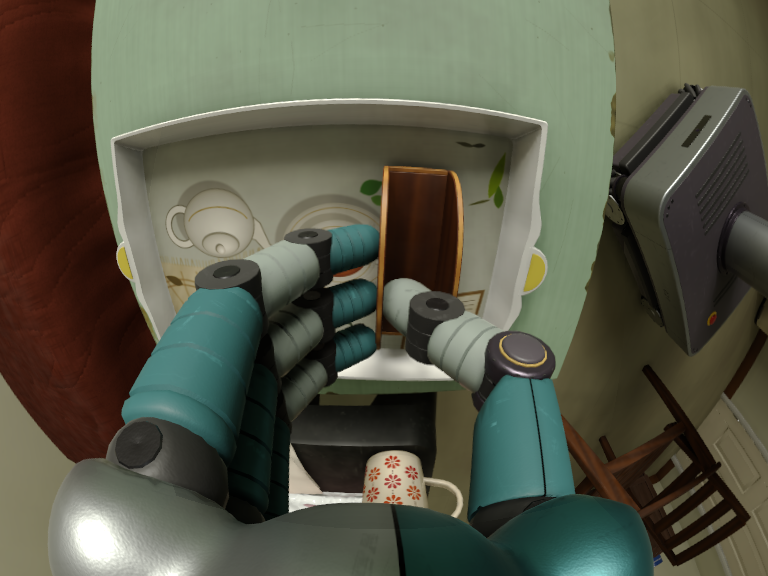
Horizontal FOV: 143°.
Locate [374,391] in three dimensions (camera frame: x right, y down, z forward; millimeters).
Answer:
(-11, 116, 331)

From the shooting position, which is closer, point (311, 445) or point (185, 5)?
point (185, 5)

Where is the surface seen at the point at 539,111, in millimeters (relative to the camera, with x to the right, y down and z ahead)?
(123, -139, 193)

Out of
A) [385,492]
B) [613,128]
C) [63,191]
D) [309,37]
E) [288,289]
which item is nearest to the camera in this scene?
[288,289]

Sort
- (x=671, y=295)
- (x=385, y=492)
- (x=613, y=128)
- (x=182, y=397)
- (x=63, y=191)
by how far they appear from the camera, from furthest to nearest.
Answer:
(x=671, y=295) → (x=63, y=191) → (x=385, y=492) → (x=613, y=128) → (x=182, y=397)

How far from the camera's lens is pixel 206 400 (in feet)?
0.198

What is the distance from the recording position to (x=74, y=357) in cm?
36.5

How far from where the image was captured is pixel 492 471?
82 millimetres

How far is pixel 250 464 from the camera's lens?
3.21 inches

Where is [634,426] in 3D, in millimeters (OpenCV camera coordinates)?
(1444, 799, 1227)

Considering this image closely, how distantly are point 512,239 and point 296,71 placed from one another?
21.2 centimetres

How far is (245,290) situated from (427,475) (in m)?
0.376

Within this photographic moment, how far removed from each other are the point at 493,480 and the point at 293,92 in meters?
0.255

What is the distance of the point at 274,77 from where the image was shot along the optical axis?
7.20 inches

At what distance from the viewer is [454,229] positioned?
17.6 centimetres

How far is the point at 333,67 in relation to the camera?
0.182 meters

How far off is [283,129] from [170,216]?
0.135 m

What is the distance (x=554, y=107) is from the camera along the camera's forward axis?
19.0 cm

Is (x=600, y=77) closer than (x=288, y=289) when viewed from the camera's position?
No

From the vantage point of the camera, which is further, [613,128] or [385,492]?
[385,492]

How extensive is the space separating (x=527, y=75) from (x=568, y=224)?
0.134 m

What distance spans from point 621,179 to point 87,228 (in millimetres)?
1126

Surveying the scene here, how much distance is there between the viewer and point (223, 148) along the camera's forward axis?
205 mm
